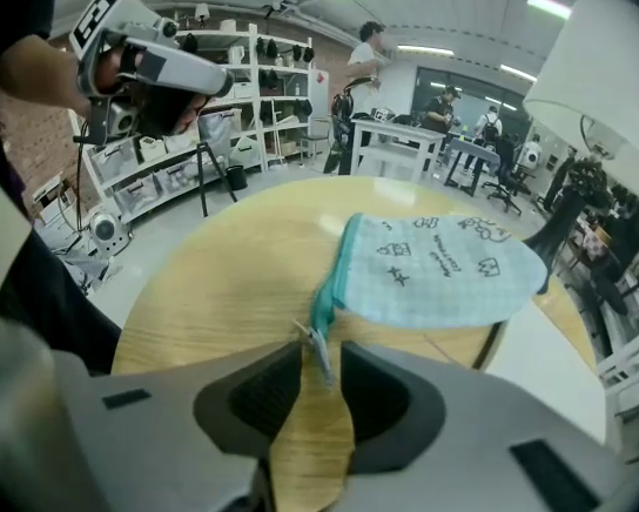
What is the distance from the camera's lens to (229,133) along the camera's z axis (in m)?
1.798

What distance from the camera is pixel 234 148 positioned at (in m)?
1.982

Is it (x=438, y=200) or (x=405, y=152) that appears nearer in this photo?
(x=438, y=200)

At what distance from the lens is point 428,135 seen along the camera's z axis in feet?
2.858

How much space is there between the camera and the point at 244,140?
2.024 metres

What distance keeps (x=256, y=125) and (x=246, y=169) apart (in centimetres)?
79.1

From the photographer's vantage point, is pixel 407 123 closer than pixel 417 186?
No

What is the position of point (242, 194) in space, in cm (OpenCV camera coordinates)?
(-94.1, -75.4, 200.2)

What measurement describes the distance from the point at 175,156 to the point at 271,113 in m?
1.422

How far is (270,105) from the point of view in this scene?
1994mm

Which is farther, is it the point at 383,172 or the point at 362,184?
the point at 383,172

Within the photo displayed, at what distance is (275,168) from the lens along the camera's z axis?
2.559 meters

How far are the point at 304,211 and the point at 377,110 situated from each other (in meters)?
1.353

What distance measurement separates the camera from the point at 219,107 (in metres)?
1.601

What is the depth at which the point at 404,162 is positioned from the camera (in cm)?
112.5

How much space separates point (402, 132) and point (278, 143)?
2055mm

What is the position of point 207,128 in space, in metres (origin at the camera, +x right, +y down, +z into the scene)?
(-1.303, -1.476, 1.588)
